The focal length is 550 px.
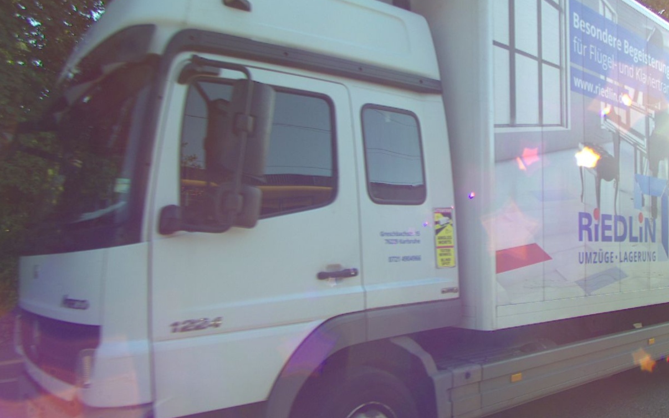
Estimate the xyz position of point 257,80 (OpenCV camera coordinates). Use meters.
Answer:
(-0.35, -0.57, 2.60)

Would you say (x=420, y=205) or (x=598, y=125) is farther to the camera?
(x=598, y=125)

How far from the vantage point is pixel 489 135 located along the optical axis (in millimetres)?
3591

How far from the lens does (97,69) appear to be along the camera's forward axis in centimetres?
289

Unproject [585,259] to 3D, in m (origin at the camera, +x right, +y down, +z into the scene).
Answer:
(1.97, 0.38, 4.19)

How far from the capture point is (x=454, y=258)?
3518mm

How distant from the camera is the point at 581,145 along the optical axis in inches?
167

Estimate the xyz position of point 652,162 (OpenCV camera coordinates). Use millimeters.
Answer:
(2974, -420, 5007)

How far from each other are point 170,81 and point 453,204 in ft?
6.56

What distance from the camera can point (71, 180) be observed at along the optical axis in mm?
4137

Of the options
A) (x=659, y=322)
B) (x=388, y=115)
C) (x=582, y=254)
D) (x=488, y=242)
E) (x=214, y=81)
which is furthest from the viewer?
(x=659, y=322)

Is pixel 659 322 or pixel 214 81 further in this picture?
pixel 659 322

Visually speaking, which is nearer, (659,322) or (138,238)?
(138,238)

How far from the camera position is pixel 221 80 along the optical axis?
2.67m

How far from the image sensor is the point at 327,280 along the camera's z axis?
291 cm

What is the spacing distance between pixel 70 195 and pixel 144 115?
2.05 meters

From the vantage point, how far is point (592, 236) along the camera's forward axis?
14.0 ft

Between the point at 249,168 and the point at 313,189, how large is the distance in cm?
50

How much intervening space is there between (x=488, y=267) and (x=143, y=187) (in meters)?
2.17

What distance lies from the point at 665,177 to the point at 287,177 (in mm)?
4224

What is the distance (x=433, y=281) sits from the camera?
3.31m

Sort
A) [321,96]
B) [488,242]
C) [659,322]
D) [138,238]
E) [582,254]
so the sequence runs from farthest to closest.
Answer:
1. [659,322]
2. [582,254]
3. [488,242]
4. [321,96]
5. [138,238]

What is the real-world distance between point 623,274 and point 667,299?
3.49 feet
